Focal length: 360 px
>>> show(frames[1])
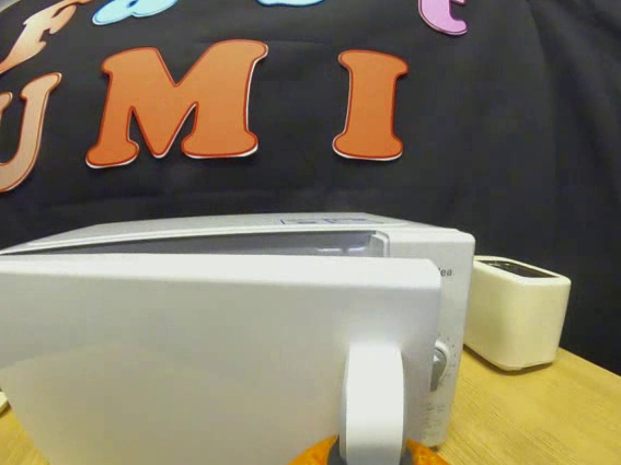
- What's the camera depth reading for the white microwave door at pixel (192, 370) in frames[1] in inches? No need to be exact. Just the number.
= 6
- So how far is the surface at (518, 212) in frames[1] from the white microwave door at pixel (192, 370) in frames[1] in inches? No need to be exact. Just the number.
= 35
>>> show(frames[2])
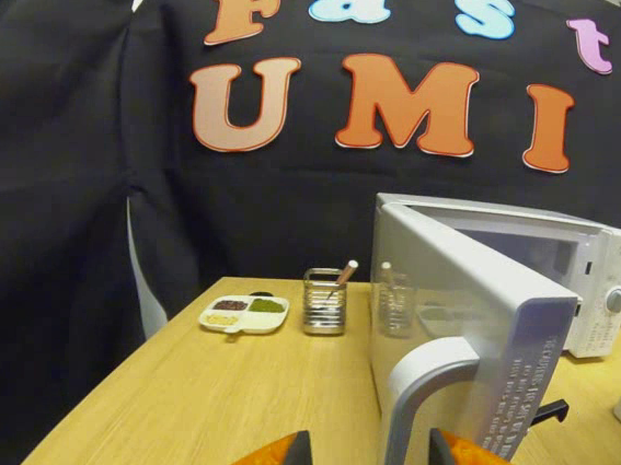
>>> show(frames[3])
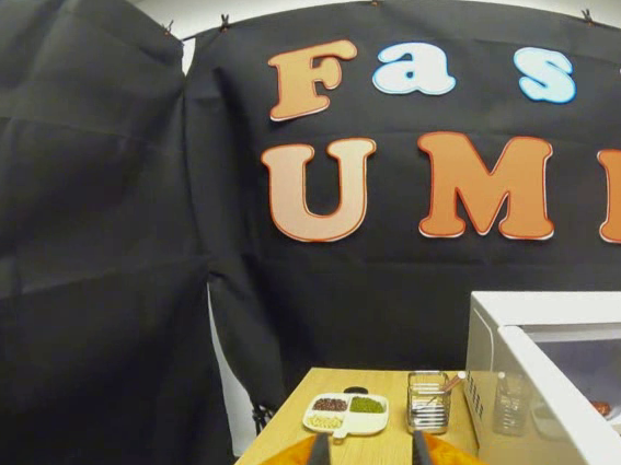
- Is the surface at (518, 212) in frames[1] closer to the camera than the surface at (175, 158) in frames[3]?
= yes
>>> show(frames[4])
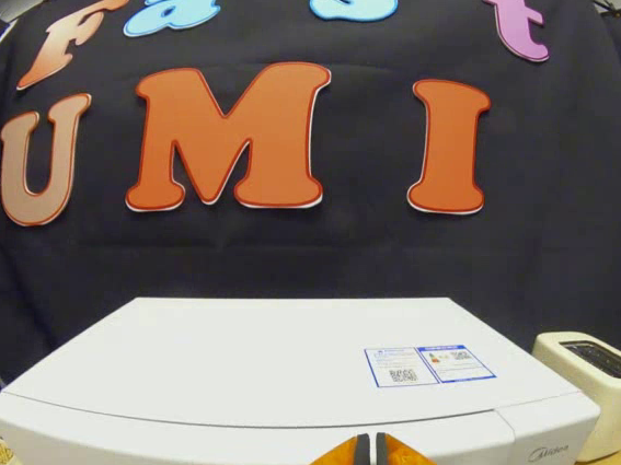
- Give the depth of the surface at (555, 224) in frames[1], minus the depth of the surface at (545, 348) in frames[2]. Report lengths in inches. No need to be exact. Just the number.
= 28
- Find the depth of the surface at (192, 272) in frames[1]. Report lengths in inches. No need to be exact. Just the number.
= 6
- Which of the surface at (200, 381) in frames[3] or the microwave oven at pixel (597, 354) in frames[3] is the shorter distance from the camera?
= microwave oven at pixel (597, 354) in frames[3]
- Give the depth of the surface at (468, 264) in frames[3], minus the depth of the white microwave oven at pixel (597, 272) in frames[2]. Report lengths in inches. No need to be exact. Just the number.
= 17
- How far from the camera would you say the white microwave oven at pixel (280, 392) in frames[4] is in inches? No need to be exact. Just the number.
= 7
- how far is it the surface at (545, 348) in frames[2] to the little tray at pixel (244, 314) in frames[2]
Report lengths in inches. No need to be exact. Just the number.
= 23
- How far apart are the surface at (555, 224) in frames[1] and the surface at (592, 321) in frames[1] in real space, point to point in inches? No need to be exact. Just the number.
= 13
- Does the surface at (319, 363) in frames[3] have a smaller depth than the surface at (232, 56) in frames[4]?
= no
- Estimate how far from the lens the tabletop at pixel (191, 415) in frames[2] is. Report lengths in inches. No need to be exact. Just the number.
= 14
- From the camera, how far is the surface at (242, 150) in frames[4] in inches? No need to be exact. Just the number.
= 23
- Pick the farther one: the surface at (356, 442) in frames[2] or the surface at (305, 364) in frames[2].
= surface at (305, 364) in frames[2]
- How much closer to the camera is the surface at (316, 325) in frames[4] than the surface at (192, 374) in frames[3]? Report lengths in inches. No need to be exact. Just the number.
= 23
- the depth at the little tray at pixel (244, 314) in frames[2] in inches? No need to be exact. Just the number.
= 25
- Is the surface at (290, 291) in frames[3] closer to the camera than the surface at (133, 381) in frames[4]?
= no
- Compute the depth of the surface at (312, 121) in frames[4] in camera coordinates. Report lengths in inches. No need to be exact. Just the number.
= 23
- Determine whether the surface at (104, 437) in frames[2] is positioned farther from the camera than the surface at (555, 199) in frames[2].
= no
